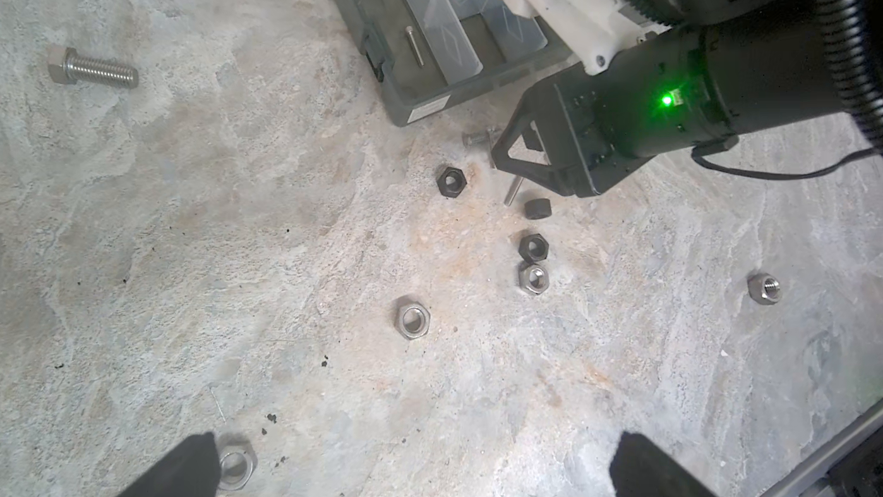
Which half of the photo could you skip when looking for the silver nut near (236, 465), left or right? Right.
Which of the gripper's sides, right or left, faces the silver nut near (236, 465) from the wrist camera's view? Left.
